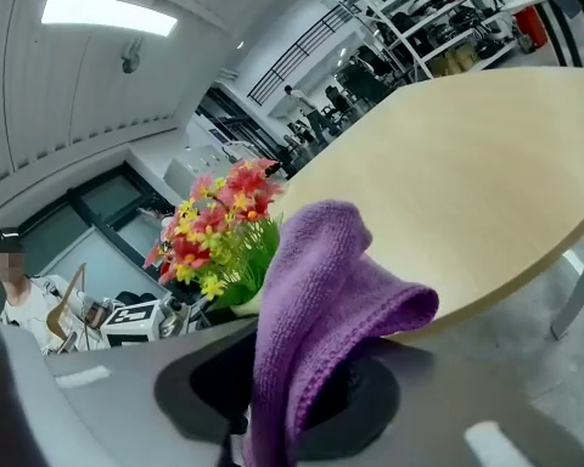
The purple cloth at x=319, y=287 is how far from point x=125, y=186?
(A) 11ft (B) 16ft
(A) 11ft
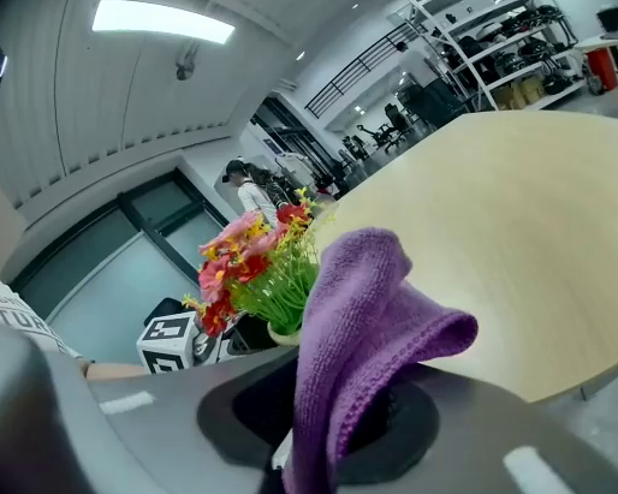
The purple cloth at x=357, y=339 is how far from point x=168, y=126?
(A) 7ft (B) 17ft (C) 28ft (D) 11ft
(D) 11ft
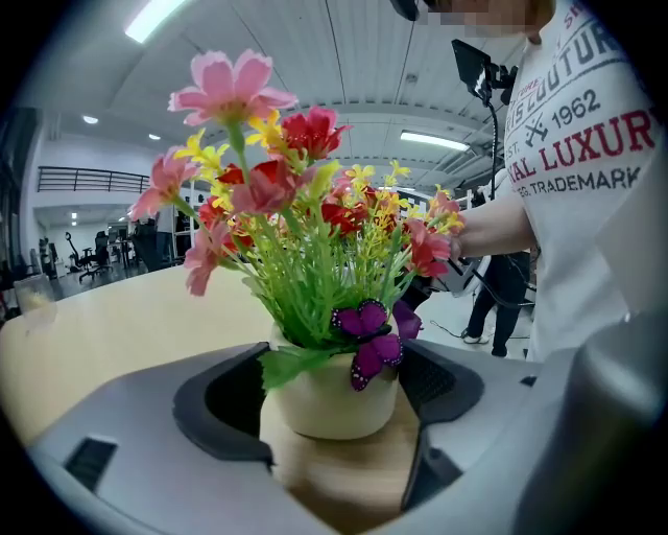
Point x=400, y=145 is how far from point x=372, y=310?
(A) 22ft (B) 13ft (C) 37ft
(B) 13ft
